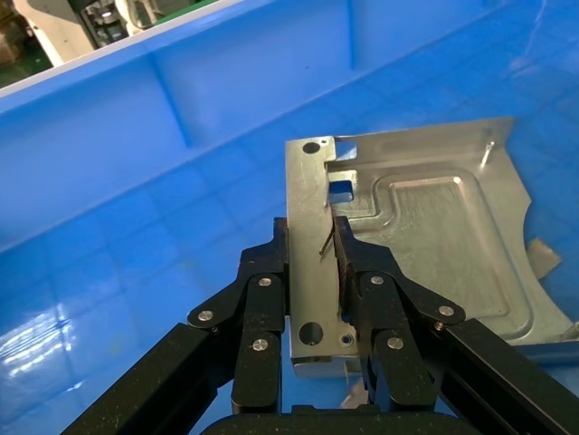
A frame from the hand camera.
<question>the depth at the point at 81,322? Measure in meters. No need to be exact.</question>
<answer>The depth is 0.26m.</answer>
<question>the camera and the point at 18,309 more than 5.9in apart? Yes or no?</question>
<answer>Yes.</answer>
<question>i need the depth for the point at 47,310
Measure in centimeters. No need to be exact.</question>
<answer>Close to 27cm.</answer>
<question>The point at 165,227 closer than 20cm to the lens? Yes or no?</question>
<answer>No.</answer>
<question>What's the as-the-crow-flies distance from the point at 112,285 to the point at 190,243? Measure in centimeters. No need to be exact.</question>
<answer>Somewhere around 6cm.</answer>
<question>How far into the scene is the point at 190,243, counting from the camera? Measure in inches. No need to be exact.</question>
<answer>Approximately 11in.</answer>
